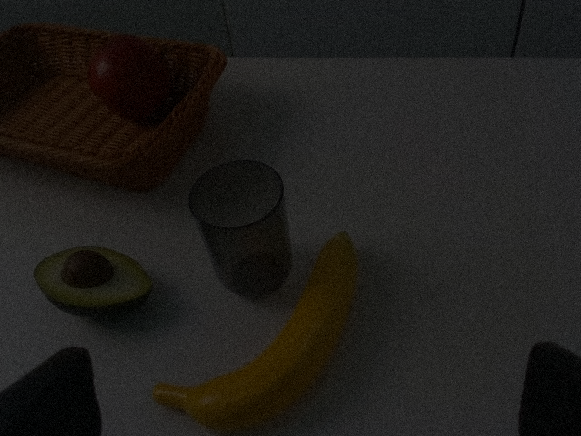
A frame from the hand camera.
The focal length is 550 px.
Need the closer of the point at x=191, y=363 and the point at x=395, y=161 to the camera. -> The point at x=191, y=363
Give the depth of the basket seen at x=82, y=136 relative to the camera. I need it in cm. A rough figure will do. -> Approx. 58 centimetres
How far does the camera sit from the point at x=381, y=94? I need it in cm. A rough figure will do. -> Approx. 58 centimetres
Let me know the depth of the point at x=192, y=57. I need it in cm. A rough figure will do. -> Approx. 58 centimetres
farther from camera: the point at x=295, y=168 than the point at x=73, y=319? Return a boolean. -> True
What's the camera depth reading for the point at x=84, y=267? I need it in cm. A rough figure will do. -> Approx. 40 centimetres
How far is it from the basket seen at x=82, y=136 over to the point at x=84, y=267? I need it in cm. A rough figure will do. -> Approx. 23 centimetres
